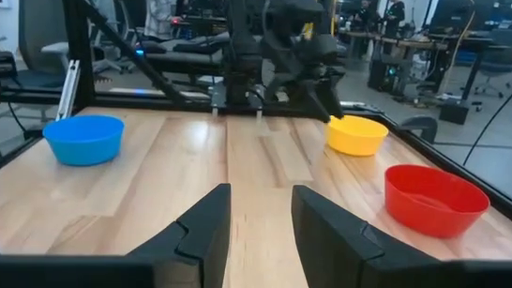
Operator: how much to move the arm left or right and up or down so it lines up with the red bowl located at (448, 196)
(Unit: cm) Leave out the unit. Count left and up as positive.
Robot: (-28.1, -16.0)
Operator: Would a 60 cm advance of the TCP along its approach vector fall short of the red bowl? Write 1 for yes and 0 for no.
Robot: 0
